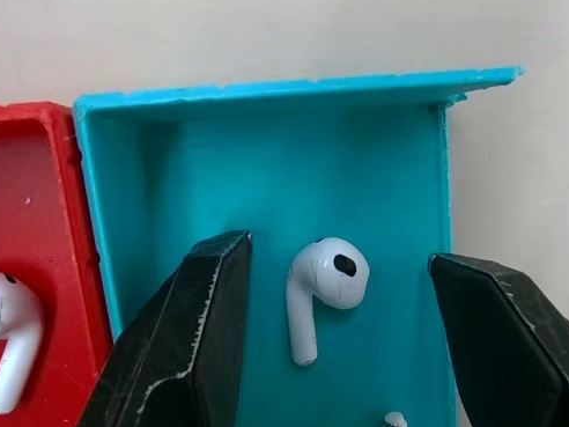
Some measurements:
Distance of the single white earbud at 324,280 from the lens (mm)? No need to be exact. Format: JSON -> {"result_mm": 93}
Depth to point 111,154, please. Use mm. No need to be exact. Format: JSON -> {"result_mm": 84}
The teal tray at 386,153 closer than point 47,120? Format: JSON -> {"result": false}
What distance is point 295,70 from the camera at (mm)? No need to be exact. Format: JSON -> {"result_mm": 109}
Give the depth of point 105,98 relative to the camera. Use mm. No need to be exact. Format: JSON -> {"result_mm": 76}
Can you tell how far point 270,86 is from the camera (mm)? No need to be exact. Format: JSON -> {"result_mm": 75}
